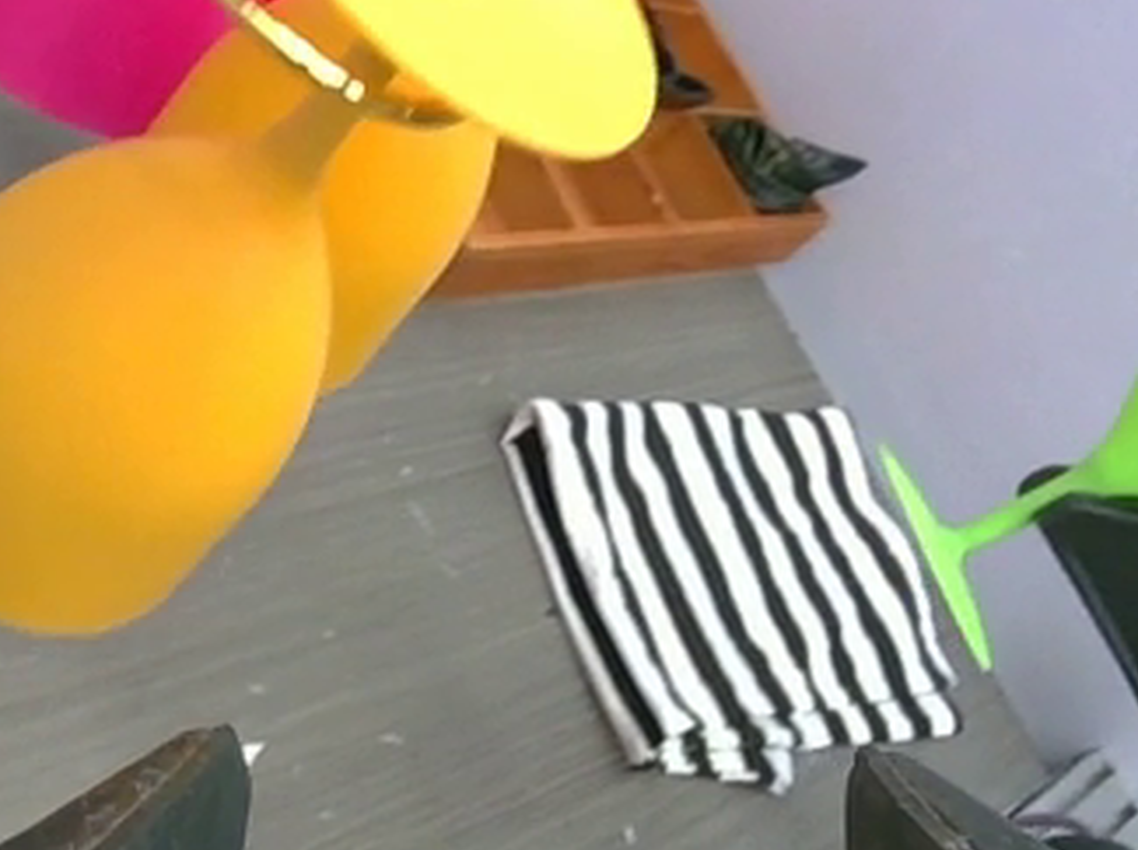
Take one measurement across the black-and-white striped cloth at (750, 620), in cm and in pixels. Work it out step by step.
Physical size ≈ 20.7 cm
Opposite edges: (676, 402), (795, 753)
Size in pixels = √((795 − 676)² + (753 − 402)²) = 371 px
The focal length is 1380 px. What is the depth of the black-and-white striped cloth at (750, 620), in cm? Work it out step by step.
Depth = focal length × physical size / size in pixels = 1380 × 20.7 / 371 = 77.0 cm
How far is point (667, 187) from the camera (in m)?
0.862
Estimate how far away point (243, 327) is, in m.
0.244
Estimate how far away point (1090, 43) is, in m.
0.801
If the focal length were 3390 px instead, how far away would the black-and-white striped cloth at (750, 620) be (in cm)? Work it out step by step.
Depth = focal length × physical size / size in pixels = 3390 × 20.7 / 371 = 189.1 cm
